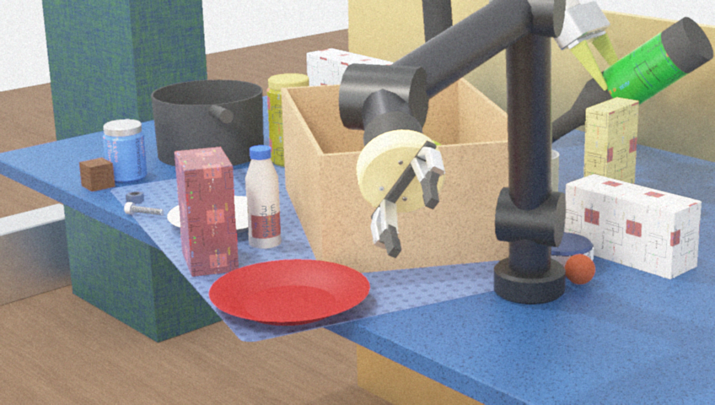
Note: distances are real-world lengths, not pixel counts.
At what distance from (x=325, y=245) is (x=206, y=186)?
178 mm

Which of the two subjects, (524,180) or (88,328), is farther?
(88,328)

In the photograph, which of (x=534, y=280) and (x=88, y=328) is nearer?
(x=534, y=280)

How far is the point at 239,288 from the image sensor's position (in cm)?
158.8

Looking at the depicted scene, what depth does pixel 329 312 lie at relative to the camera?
1520 mm

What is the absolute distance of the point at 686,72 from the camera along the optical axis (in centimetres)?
183.6

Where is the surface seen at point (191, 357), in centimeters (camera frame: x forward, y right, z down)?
(323.9, -44.1, 41.2)

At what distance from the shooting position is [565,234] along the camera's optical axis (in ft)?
5.532

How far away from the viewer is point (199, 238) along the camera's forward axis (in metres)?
1.644

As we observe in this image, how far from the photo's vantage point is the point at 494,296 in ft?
5.163

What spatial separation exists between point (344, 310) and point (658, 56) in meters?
0.681

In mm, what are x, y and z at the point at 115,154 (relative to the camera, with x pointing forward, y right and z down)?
(2052, -409, -80)

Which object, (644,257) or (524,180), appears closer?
(524,180)

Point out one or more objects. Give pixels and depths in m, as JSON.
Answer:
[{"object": "box", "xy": [206, 211], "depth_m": 1.635}, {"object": "nut", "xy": [135, 197], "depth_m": 1.958}]

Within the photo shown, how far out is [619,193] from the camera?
5.452ft

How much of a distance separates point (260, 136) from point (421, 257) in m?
0.626

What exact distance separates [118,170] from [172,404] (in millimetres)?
1083

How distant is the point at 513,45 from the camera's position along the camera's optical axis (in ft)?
4.688
